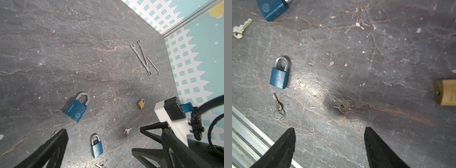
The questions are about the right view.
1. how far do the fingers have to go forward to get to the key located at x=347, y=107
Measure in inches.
1.6 in
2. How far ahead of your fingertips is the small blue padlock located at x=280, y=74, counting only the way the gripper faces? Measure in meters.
0.070 m
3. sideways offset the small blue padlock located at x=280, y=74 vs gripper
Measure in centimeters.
7.0 cm to the left
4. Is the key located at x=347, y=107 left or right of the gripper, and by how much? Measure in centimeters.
2.5 cm to the right
